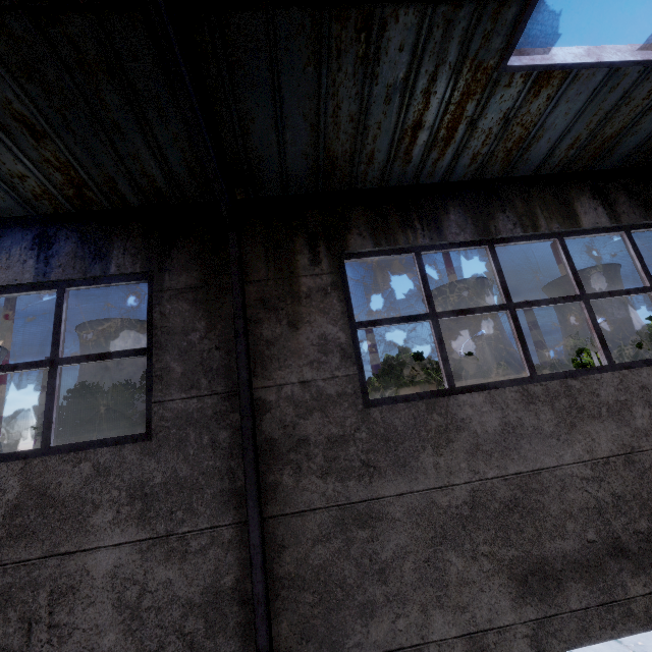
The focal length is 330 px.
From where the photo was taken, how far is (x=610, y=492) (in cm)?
373

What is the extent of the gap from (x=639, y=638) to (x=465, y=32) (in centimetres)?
1058

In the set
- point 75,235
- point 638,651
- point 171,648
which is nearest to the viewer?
point 171,648

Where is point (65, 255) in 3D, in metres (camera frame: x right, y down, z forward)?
(-3.36, -0.91, 4.20)

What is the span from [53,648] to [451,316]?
5398 mm

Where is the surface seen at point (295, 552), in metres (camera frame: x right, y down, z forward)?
(-0.31, 2.34, 3.37)

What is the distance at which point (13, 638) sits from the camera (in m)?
3.03

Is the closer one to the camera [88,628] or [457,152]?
[88,628]

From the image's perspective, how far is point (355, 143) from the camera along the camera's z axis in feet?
13.4

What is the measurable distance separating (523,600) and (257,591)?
2720 mm

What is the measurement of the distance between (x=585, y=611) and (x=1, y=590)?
5.82m

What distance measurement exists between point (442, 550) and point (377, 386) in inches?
830

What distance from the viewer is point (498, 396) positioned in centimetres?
399

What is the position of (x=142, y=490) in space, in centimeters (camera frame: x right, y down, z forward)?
(-195, 174, 346)

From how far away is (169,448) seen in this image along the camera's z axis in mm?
3594

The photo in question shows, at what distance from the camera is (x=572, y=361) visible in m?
35.8

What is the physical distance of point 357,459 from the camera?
12.1 ft

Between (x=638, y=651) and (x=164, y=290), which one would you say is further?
(x=638, y=651)

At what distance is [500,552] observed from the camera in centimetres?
348

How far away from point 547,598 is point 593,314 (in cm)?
346

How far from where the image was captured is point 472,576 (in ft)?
11.2

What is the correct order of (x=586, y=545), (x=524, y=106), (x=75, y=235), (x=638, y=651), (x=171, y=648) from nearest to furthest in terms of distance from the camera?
(x=171, y=648) → (x=586, y=545) → (x=524, y=106) → (x=75, y=235) → (x=638, y=651)

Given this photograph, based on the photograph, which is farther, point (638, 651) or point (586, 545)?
point (638, 651)
